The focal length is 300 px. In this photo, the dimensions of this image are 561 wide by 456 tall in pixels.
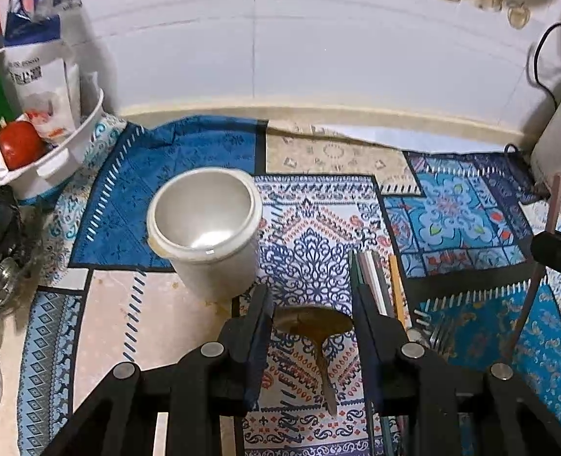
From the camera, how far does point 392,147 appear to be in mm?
423

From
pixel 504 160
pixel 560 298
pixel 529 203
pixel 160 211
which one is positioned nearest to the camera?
pixel 160 211

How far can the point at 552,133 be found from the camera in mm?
331

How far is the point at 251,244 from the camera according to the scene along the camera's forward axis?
0.233 metres

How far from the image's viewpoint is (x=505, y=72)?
0.340m

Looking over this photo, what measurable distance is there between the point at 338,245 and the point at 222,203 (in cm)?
13.4

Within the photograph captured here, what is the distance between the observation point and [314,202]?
0.356 metres

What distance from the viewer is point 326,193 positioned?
366mm

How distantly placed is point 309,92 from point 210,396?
1.373 ft

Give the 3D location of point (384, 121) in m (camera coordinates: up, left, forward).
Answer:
(0.166, -0.158, 0.424)

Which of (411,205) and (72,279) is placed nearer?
(72,279)

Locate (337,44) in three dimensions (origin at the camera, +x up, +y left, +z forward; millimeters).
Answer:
(245, -71, 342)

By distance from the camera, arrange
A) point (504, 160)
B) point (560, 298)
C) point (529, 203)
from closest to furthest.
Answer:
point (560, 298)
point (529, 203)
point (504, 160)

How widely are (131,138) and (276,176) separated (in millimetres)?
214

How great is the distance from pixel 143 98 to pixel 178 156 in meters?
0.117

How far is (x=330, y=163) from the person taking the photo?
1.308ft

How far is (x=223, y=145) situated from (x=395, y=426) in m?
0.402

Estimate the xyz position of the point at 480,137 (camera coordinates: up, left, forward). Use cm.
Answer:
(16.3, -35.6, 43.2)

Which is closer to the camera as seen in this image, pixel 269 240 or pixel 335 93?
pixel 269 240

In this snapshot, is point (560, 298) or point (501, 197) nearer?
point (560, 298)

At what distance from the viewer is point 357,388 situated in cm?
23.1

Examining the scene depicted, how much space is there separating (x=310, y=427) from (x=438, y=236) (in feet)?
0.850

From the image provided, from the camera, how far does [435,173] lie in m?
0.393
